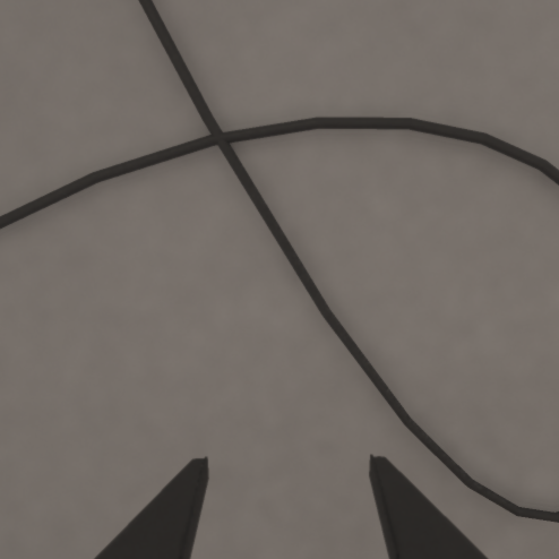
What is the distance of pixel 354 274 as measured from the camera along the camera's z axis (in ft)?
0.563

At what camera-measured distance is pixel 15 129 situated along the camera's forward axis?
16.2 cm

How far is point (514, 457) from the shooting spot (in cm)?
18.9

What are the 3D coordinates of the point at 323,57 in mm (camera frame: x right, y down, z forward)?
(14, -72, 153)

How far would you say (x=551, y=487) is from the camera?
0.192 metres

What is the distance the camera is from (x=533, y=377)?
0.591 feet

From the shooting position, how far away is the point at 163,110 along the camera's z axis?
0.159 meters

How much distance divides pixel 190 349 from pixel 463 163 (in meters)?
0.118

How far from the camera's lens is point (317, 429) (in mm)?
188

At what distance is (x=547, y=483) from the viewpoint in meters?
0.192

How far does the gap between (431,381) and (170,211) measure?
116mm

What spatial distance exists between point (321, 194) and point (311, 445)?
0.099 meters

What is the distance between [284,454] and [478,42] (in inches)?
6.43

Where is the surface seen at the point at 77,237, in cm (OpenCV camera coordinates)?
(-7.1, -1.5, 17.1)

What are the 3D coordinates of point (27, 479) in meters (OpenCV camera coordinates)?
(-0.102, 0.081, 0.197)

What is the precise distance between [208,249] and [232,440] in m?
0.077

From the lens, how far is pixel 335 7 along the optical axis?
15.0 cm
